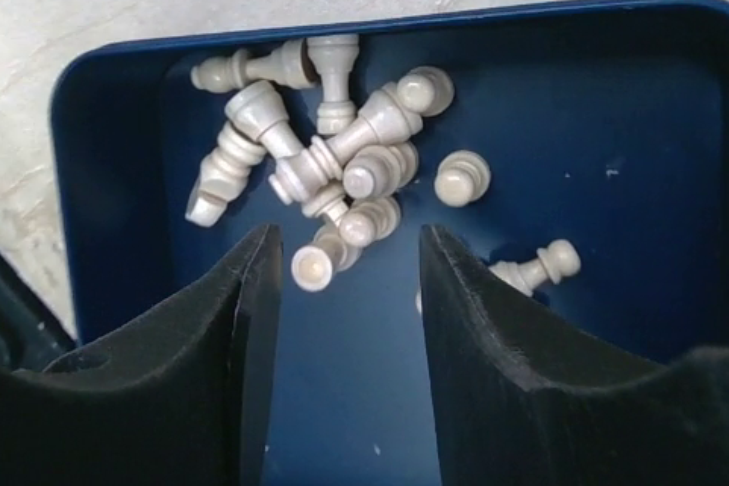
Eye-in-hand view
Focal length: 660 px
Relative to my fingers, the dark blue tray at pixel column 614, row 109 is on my right.
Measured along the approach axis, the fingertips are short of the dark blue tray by five centimetres.
